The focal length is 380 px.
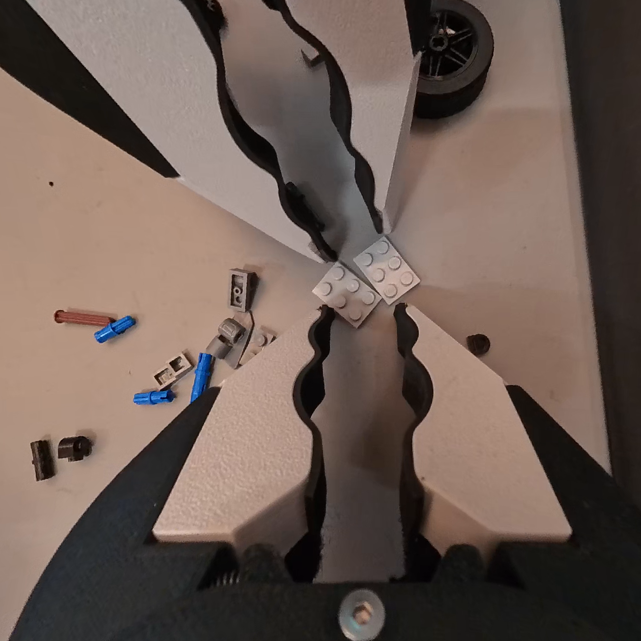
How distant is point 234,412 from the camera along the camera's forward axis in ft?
0.288

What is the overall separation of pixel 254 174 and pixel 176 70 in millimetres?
29

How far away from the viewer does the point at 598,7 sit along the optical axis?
14.3 centimetres

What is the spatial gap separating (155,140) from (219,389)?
0.204 ft

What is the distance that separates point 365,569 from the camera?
0.448 ft

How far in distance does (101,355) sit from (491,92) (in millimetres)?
198

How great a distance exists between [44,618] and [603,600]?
0.077 meters

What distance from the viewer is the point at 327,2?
0.281 feet

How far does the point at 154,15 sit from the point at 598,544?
12.4 centimetres

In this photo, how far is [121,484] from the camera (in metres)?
0.073

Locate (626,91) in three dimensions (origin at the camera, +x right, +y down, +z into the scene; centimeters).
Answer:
(11.1, -8.2, 13.3)

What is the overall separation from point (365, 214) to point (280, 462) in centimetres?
11.7

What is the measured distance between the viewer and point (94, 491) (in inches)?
6.46

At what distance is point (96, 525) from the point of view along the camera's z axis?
66 millimetres

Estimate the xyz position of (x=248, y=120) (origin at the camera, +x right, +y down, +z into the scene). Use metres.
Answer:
(-0.030, -0.087, 0.181)

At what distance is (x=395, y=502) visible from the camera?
0.139m

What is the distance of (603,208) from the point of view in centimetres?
13.4

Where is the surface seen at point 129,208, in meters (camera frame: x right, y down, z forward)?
(-0.082, -0.048, 0.185)
